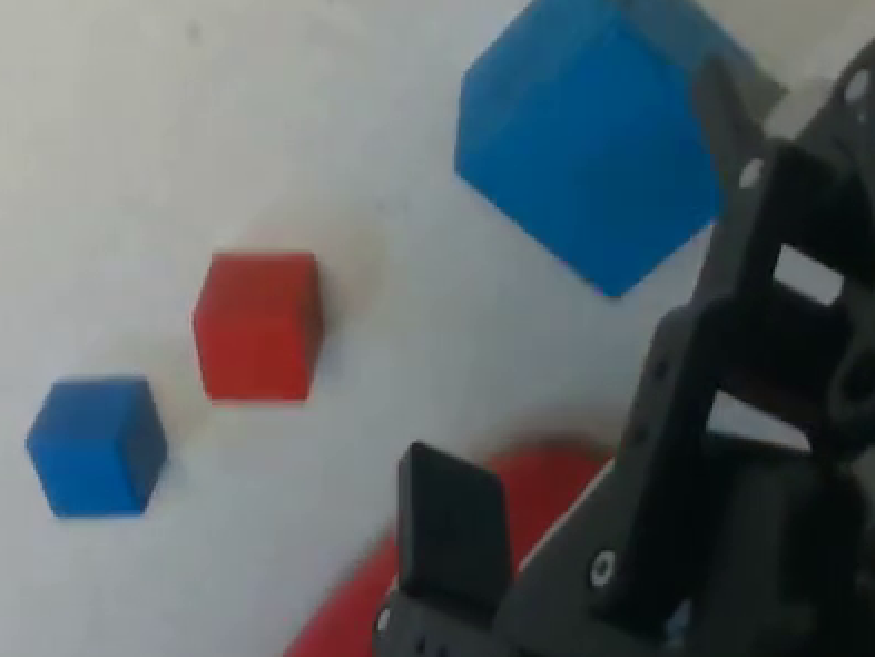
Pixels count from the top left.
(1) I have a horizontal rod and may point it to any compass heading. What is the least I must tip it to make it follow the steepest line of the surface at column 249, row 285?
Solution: 88 degrees
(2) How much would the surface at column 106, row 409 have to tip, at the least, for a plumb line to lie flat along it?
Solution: 1 degree
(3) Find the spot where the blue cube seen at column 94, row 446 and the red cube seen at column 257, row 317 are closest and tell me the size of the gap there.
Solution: 33 mm
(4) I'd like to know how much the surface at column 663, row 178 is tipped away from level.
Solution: 2 degrees
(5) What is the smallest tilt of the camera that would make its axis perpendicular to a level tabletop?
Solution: 35 degrees
